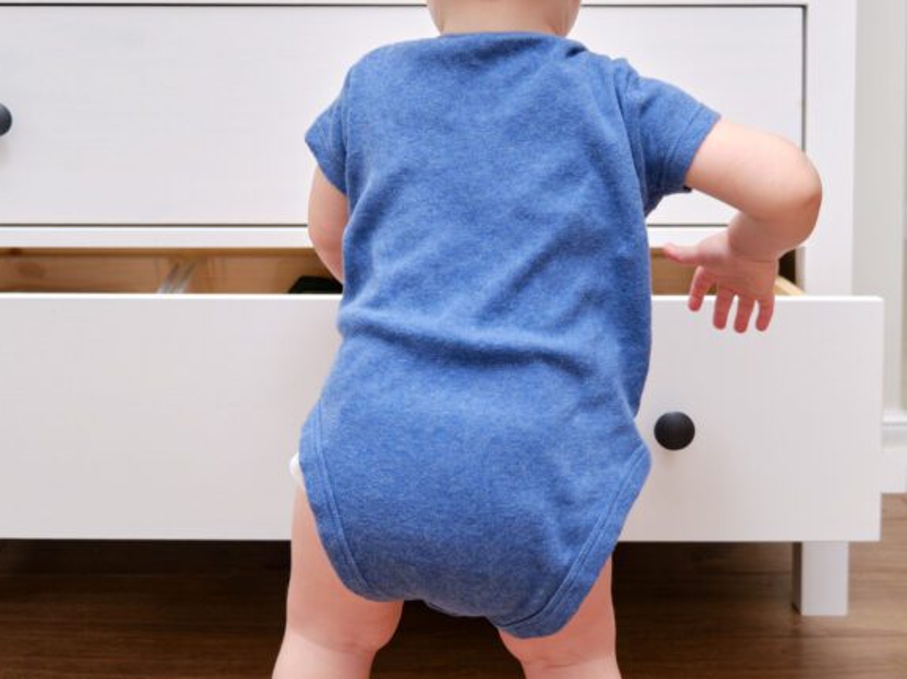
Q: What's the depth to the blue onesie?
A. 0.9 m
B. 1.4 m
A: B.
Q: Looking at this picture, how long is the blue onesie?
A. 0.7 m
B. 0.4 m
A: B.
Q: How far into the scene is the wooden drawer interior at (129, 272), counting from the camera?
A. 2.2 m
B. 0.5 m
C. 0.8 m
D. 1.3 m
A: A.
